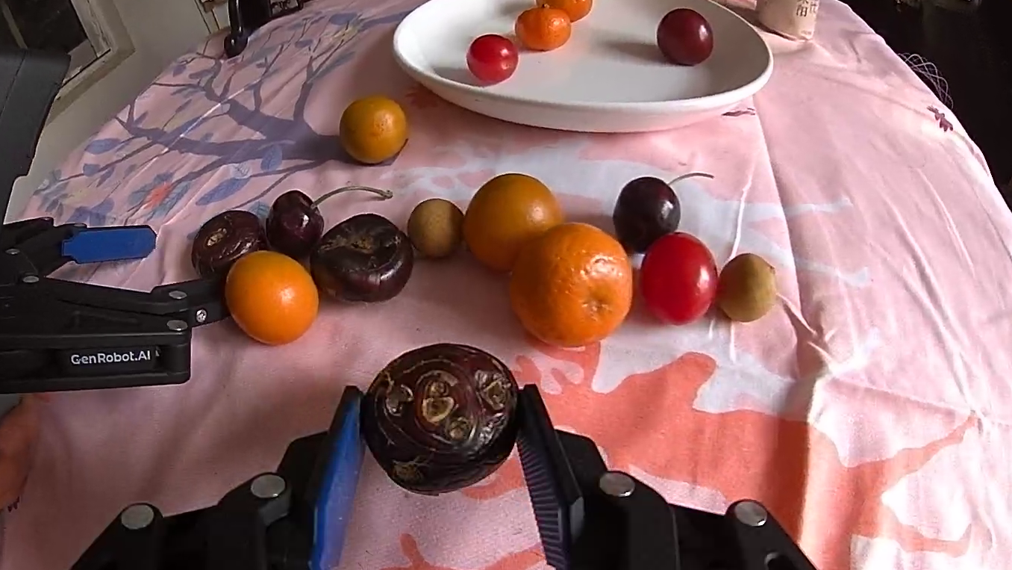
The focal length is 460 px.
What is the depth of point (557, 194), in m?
0.200
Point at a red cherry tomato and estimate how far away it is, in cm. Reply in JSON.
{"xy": [681, 275], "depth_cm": 13.9}
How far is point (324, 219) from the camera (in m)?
0.220
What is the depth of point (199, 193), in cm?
25.9
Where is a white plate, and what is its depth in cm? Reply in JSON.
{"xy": [610, 79], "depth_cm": 25.3}
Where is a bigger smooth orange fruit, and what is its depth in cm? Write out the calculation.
Position in the image: (572, 275)
Edge pixels: (571, 222), (571, 347)
Size in pixels = 347 - 222 = 125 px
Actual size ≈ 3.9 cm
Depth = focal length · actual size / size in pixels = 460 · 3.9 / 125 = 14.4 cm
